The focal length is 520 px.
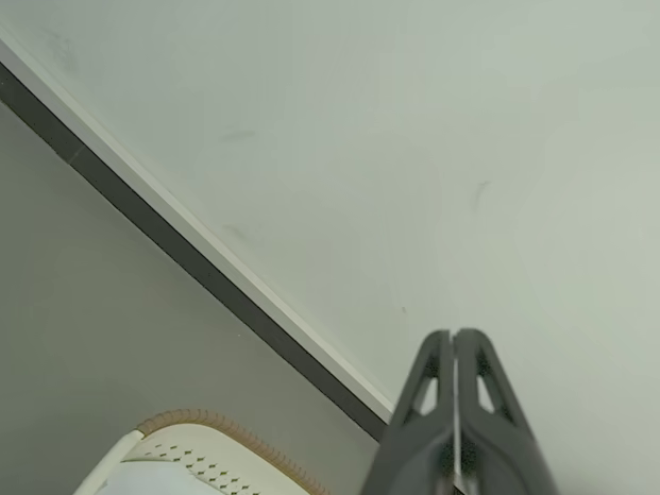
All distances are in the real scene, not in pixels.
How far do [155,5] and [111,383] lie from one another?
0.38m

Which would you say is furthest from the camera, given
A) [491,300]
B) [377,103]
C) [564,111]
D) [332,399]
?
[332,399]

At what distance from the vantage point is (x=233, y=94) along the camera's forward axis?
1.953ft

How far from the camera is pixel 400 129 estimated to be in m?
0.55

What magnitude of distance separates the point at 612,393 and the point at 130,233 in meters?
0.66

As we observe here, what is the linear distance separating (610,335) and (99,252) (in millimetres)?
620

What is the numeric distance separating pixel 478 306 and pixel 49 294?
0.47 m

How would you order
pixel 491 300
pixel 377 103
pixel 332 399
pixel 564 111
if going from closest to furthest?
1. pixel 564 111
2. pixel 377 103
3. pixel 491 300
4. pixel 332 399

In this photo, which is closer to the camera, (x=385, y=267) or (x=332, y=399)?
(x=385, y=267)

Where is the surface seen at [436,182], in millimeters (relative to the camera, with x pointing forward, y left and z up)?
(570, -116, 72)

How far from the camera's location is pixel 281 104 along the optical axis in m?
0.58

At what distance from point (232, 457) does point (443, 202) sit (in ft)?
1.11

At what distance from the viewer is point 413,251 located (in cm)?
61.9

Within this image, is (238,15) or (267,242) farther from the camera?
(267,242)

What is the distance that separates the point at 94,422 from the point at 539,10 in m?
0.58

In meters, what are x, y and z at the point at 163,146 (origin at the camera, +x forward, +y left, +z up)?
(0.654, 0.185, 0.113)

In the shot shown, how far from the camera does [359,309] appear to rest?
68.7 cm

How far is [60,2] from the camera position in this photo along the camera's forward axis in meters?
0.60

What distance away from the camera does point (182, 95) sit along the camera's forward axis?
61.4cm

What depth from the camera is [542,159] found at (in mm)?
520

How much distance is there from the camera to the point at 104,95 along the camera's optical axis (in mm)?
643

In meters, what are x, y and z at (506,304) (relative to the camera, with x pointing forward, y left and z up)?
(0.614, -0.216, -0.069)
